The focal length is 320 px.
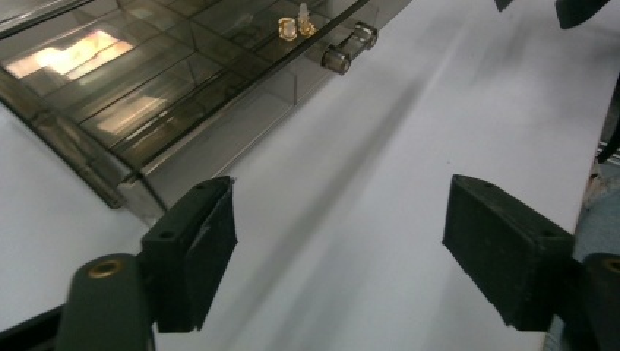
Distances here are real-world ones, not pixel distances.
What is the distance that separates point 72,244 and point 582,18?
1.091 feet

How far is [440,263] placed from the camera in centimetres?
17.6

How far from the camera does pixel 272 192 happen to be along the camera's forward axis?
0.661 ft

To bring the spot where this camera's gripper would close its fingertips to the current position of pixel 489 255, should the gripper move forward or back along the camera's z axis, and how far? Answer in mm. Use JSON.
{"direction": "back", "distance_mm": 33}

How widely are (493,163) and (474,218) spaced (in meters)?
0.15

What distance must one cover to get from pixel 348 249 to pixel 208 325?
0.272 feet

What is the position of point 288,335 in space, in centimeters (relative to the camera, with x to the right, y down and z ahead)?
(-1.0, 7.8, 15.5)

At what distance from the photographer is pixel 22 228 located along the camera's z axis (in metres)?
0.18

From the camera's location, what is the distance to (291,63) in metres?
0.13

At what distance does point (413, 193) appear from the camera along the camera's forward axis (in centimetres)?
20.2

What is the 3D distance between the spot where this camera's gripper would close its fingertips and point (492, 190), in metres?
0.05

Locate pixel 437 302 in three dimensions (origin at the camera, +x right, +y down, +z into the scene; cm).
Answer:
(6.7, 6.6, 16.4)

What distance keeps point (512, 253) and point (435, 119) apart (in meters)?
0.18

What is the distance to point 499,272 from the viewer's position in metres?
0.08

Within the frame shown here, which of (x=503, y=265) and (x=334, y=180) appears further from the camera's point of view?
(x=334, y=180)

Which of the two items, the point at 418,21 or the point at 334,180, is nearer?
the point at 334,180

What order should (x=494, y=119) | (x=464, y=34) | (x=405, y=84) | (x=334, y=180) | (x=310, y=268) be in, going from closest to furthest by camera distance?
(x=310, y=268) → (x=334, y=180) → (x=494, y=119) → (x=405, y=84) → (x=464, y=34)

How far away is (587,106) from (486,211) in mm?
251

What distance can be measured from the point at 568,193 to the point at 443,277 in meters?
0.11

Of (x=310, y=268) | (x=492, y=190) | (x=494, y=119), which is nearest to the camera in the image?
(x=492, y=190)

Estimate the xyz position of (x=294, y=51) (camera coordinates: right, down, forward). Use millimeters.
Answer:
(-6, -49, 125)

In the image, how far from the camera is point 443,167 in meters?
0.21

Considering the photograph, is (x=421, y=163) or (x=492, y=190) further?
(x=421, y=163)

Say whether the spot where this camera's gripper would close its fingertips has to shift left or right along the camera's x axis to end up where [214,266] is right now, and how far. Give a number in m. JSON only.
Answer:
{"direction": "left", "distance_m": 0.034}

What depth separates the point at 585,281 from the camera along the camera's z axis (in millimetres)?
62

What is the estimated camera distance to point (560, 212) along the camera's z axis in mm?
195

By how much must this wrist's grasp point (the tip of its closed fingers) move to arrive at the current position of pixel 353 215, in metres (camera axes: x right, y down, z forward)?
(0.016, 0.017, 0.079)
